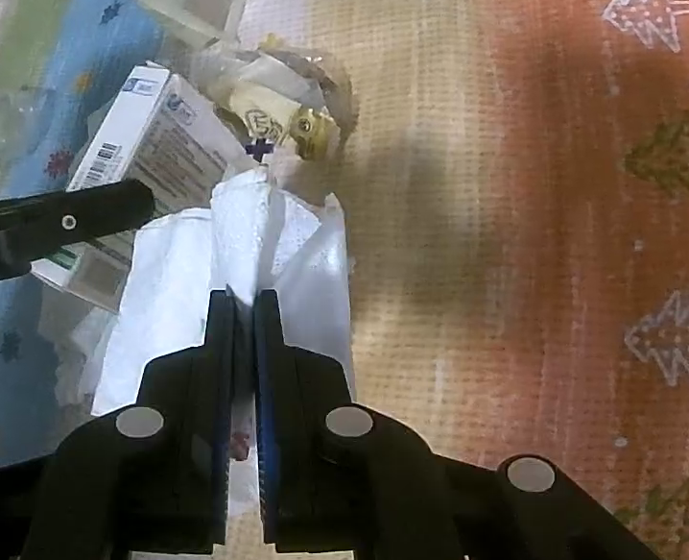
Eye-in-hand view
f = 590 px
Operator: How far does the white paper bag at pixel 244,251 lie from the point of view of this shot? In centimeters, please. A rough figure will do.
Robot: About 12 centimeters.
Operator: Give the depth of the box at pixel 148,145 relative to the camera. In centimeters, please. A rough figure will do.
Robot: About 21 centimeters.
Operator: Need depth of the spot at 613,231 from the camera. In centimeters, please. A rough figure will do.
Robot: About 21 centimeters.
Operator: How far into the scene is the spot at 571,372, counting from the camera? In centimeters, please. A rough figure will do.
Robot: About 20 centimeters.
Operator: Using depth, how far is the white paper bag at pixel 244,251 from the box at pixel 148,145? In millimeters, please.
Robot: About 116 millimeters.
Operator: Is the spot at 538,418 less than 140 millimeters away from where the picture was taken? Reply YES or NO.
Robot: NO.
